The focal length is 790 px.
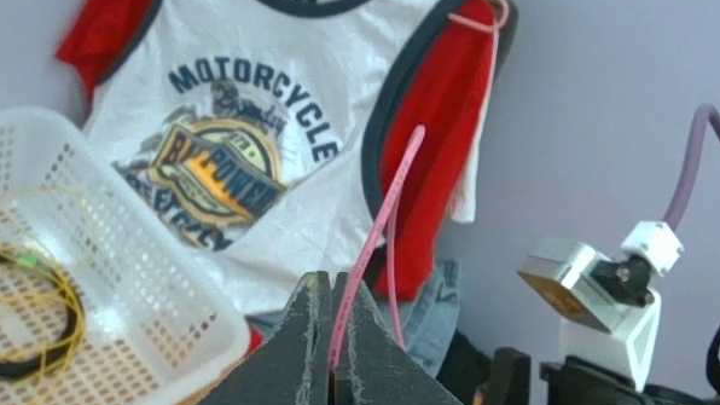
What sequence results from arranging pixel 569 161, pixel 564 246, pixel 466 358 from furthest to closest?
pixel 466 358 > pixel 569 161 > pixel 564 246

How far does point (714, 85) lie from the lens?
0.744 meters

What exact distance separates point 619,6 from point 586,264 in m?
0.498

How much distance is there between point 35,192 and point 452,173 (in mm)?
439

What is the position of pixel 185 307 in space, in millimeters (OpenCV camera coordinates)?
(-172, 103, 766)

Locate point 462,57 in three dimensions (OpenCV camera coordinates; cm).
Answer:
(9.9, -14.2, 76.9)

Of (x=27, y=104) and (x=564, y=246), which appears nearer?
(x=564, y=246)

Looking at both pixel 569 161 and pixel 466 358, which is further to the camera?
pixel 466 358

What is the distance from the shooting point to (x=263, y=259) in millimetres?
842

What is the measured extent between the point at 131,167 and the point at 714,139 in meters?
0.595

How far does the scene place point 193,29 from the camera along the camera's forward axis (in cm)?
83.4

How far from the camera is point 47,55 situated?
851 mm

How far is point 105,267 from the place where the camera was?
2.628 feet

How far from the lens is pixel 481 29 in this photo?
2.461 feet

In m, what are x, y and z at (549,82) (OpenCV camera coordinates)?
(0.199, -0.127, 0.834)

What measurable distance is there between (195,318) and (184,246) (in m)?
0.072

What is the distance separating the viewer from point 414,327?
0.889 metres

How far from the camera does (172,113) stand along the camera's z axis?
2.855 feet

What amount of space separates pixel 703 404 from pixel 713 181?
0.436 metres

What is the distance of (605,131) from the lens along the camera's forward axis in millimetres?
813

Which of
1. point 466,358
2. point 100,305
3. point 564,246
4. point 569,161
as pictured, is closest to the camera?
point 564,246

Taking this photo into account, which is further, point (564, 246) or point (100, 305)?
point (100, 305)

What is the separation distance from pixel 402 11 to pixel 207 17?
0.703 ft
